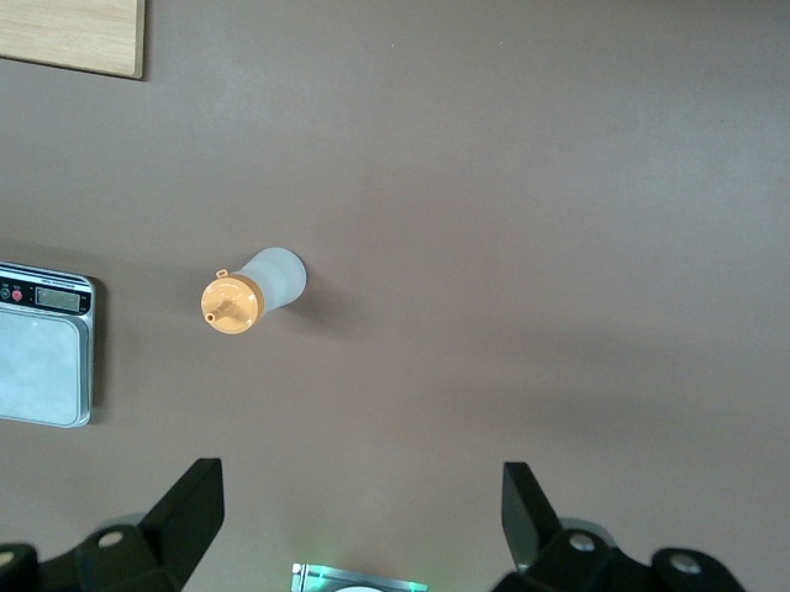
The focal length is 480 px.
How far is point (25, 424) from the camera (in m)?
0.645
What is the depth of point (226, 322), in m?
0.430
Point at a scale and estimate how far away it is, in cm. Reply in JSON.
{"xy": [47, 305], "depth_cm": 58.3}
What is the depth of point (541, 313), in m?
0.585
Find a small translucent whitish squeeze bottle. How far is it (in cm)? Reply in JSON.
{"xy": [273, 278], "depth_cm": 49.3}
